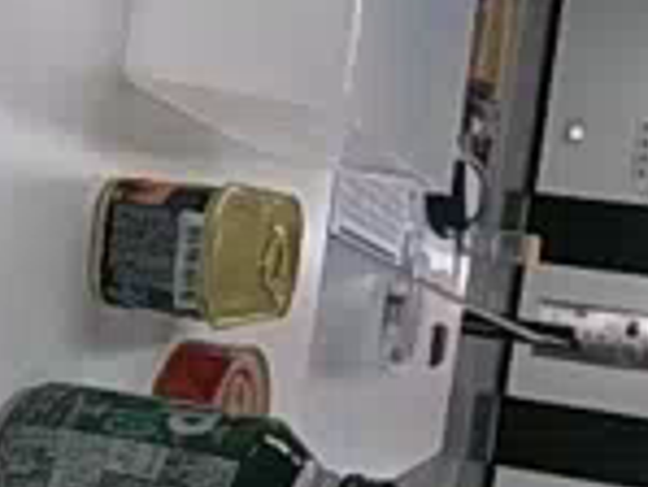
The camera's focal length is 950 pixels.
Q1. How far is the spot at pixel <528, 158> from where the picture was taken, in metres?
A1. Somewhere near 8.617 meters.

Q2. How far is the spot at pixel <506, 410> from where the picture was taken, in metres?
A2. Somewhere near 8.561 meters.

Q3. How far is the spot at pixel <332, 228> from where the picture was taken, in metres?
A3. Somewhere near 0.980 meters.

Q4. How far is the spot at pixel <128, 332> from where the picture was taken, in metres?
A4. Somewhere near 0.394 meters.

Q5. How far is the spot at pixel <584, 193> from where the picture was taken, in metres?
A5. Somewhere near 8.466 meters.

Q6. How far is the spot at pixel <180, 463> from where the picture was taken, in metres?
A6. Somewhere near 0.292 meters.

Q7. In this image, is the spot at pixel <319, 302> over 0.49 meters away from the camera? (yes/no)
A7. yes

